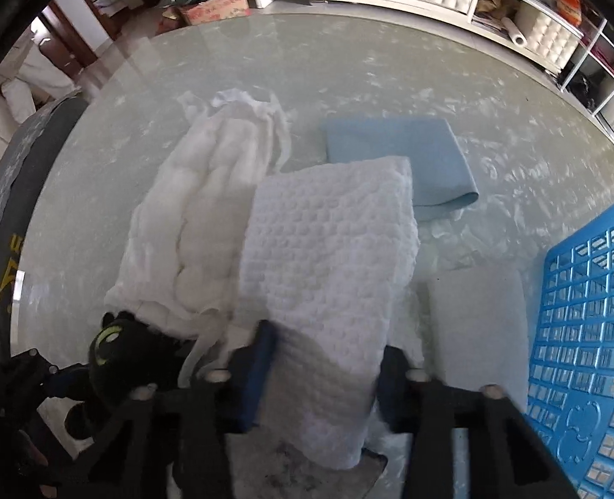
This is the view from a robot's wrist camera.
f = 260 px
Input: Find which of point (477,403) and point (393,366) lies farther from the camera.
Output: point (393,366)
Input: Find which of point (327,79) and point (344,330) lies farther from the camera.
Output: point (327,79)
Input: Find which of point (371,221) and point (226,214) lies farther from the camera.
Output: point (226,214)
Input: How far is point (326,458) from where the picture was taken in cm?
Output: 9.1cm
